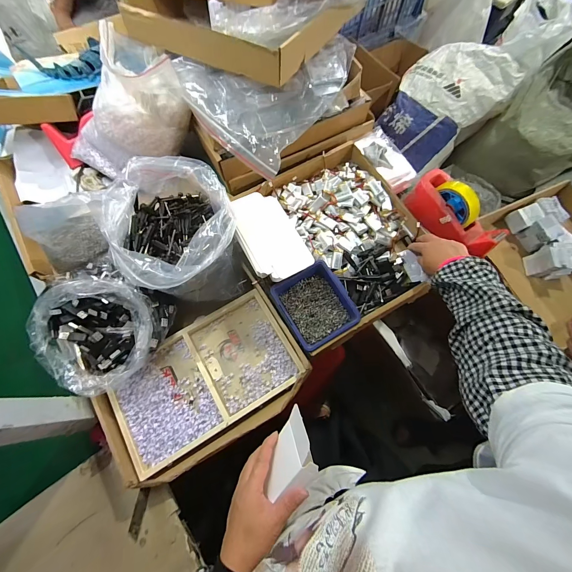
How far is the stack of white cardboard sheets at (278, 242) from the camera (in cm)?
51.8
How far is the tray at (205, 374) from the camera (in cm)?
54.5
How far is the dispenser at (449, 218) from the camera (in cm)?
58.7
